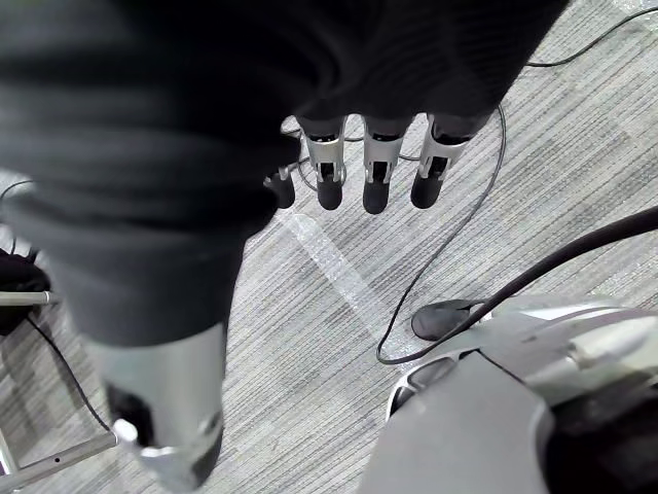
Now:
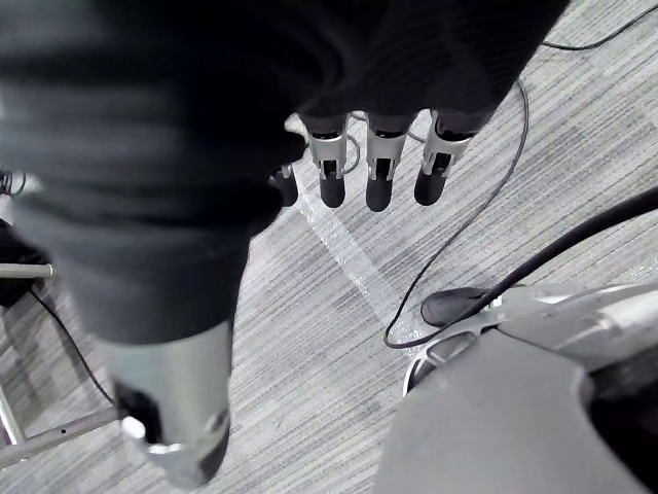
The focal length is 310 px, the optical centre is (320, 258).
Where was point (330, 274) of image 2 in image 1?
[321, 290]
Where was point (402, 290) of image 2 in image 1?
[392, 304]
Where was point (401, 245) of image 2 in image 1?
[389, 260]
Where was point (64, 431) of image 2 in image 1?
[58, 460]
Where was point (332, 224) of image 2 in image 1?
[322, 242]
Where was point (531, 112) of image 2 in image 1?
[507, 127]
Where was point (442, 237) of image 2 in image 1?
[429, 250]
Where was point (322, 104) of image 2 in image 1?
on the gripper
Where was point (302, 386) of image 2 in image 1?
[297, 406]
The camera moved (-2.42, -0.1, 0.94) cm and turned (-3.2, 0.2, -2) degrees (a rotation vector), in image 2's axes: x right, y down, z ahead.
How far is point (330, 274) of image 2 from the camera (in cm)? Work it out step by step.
In image 1: (321, 290)
Lens distortion: small
Corrected for the turn = (321, 290) rotated by (3.2, -0.2, 2) degrees = (319, 273)
Parallax in x = 319 - 330 = -11 px
Pixels from centre = 319 - 320 = -1 px
Depth = (focal length · move right - pixels from centre · move ahead) / parallax = (310 · (-2.42) - (-1) · 0.94) / (-11) = (-750.2 - (-0.94)) / (-11) = -749.26 / (-11) = 68.1 cm
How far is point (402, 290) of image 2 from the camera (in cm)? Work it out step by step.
In image 1: (392, 304)
Lens distortion: small
Corrected for the turn = (392, 304) rotated by (3.2, -0.2, 2) degrees = (389, 289)
Parallax in x = 389 - 402 = -13 px
Pixels from centre = 389 - 320 = 69 px
Depth = (focal length · move right - pixels from centre · move ahead) / parallax = (310 · (-2.42) - 69 · 0.94) / (-13) = (-750.2 - 64.86) / (-13) = -815.06 / (-13) = 62.7 cm
